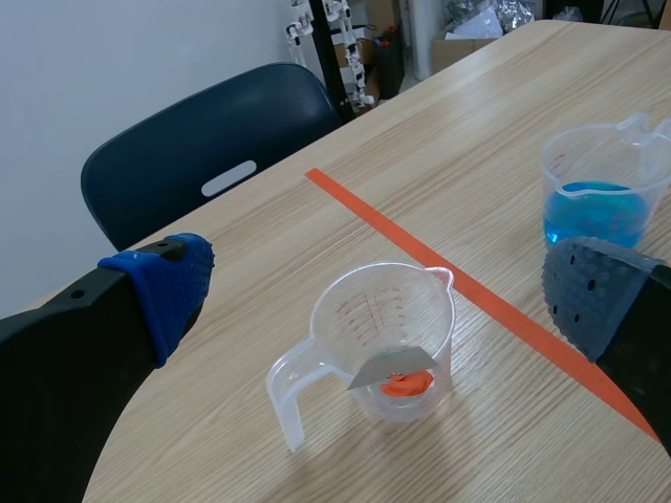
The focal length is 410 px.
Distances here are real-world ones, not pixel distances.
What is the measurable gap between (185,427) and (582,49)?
73.7 cm

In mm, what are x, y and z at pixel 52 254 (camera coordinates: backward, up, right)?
(-1022, 12, -716)

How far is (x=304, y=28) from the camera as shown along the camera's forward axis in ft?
5.731

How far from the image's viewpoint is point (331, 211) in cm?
49.4

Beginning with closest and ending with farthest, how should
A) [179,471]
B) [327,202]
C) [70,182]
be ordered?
[179,471], [327,202], [70,182]

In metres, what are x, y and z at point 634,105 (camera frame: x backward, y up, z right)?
(-0.494, 0.186, 0.358)

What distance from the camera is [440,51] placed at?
2.188 meters

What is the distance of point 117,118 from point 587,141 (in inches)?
45.48

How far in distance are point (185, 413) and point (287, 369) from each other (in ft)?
0.474

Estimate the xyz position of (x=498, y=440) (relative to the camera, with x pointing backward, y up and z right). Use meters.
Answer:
(-0.272, -0.121, 0.106)

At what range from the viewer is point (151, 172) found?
0.662 metres

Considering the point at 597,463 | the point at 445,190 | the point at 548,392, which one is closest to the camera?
the point at 597,463

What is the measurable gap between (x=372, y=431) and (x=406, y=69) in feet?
8.463

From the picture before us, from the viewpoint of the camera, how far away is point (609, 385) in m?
0.280

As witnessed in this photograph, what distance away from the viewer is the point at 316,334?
0.880ft

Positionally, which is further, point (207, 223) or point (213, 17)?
point (213, 17)

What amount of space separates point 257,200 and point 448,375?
358mm

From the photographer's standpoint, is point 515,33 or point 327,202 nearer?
point 327,202

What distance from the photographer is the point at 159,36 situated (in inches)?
46.95

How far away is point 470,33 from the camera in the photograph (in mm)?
2041

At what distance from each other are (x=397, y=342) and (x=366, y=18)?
2448 mm

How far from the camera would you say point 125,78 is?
1.114m

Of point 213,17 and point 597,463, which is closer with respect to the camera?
point 597,463
